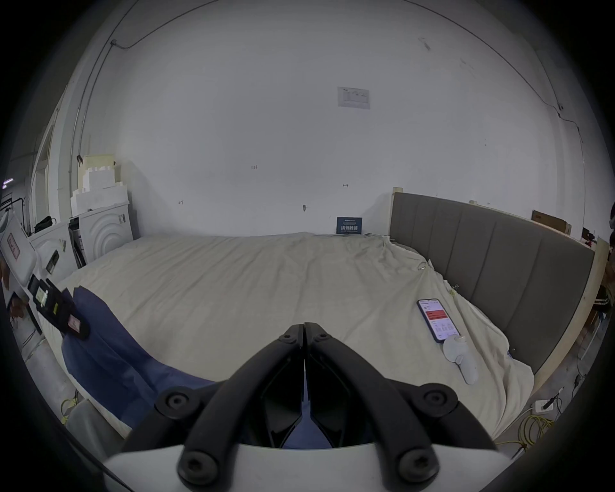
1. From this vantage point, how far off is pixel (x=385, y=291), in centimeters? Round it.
54
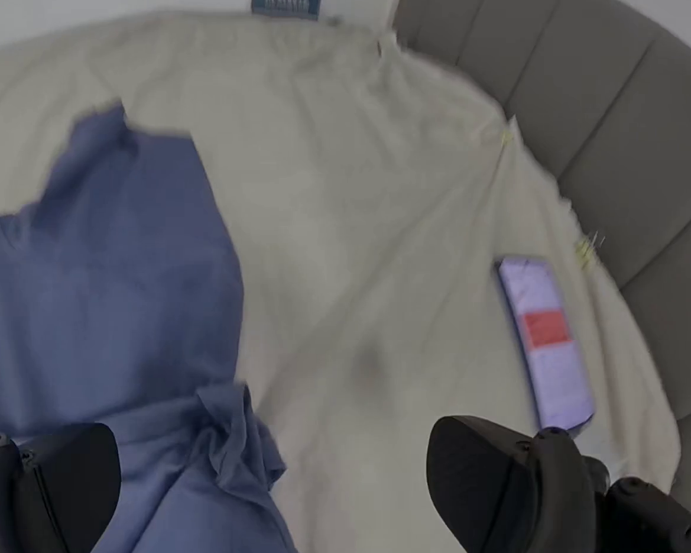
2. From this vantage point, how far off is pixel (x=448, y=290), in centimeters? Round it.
27
